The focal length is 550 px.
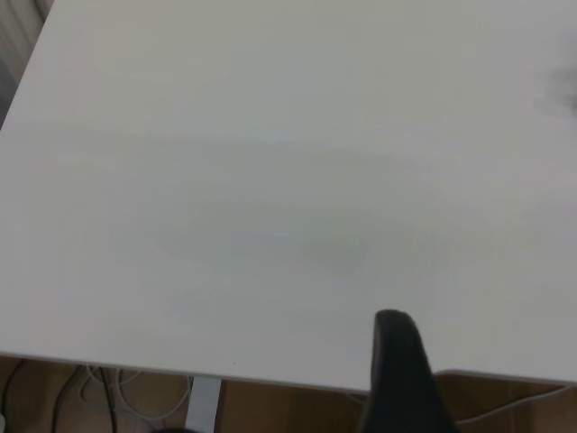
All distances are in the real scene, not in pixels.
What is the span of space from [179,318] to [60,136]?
23.7cm

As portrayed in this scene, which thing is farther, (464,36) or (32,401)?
(32,401)

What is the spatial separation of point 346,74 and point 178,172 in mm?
210

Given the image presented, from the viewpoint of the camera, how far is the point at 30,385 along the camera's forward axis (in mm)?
1490

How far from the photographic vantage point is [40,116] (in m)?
0.582

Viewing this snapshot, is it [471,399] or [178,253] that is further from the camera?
[471,399]

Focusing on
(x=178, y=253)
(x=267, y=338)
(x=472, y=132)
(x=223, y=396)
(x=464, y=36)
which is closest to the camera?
(x=267, y=338)

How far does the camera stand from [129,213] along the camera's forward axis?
532mm

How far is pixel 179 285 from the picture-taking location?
0.499 m

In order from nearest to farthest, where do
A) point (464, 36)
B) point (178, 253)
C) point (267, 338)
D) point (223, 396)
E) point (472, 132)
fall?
point (267, 338) < point (178, 253) < point (472, 132) < point (464, 36) < point (223, 396)

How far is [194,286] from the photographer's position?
49.9 cm

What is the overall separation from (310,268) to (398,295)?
0.268ft

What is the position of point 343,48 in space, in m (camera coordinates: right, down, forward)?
(0.054, -0.194, 0.616)

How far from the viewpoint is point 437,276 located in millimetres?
499

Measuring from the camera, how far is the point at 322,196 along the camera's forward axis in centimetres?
53.6

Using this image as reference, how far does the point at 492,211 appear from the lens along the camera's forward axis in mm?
527

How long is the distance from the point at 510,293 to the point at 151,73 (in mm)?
429

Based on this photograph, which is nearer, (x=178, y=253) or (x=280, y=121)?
(x=178, y=253)

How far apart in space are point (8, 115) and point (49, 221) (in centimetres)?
14.1

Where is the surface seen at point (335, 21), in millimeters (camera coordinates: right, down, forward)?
(47, -230, 633)

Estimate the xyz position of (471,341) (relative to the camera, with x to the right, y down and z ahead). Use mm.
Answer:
(150, 101, 474)

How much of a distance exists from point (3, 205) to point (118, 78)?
0.179 meters

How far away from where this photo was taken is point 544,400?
144.7cm
